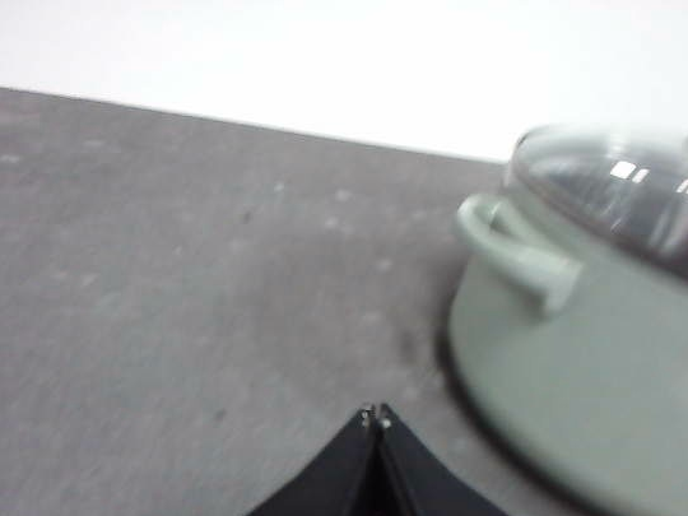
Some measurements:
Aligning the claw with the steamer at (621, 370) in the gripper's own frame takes 10 cm to the right and 4 cm down.
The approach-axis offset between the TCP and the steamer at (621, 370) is 11 cm.
